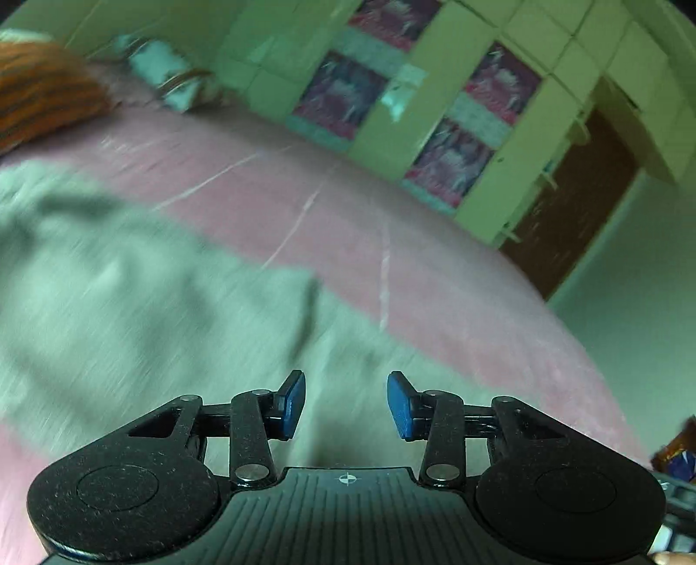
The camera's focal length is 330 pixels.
Give the pixel coordinates of the brown door.

(579, 200)

how much further is the spot at pixel (567, 85) than the pink bed sheet at (392, 244) from the cam
Roughly is fine.

~0.92 m

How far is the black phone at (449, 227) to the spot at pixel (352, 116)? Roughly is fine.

No black phone in view, so I can't say.

